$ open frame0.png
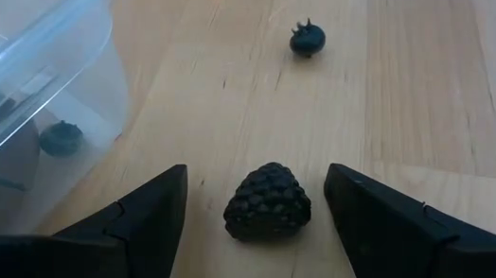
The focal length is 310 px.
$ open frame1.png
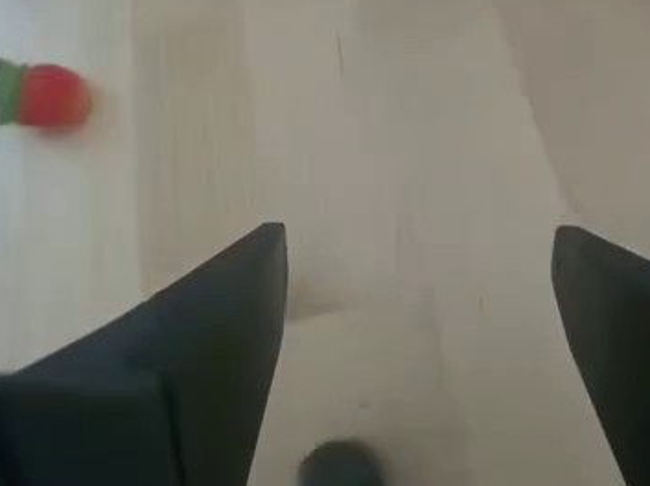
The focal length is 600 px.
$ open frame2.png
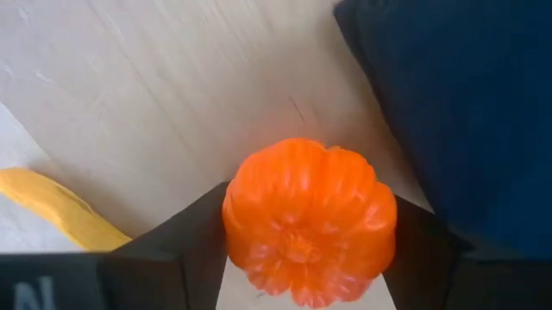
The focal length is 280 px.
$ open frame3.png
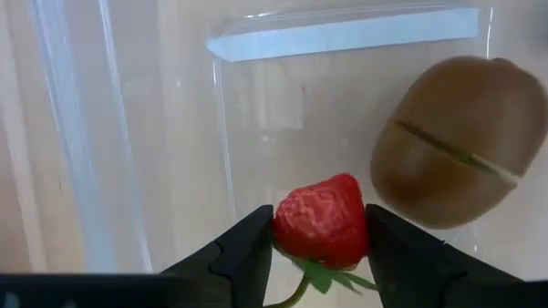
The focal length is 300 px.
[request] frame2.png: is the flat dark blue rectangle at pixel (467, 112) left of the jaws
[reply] no
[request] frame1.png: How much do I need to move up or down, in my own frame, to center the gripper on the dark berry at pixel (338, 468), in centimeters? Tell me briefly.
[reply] Just 8.8 centimeters down.
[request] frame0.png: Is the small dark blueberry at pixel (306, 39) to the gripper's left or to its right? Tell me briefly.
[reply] Right, that's it.
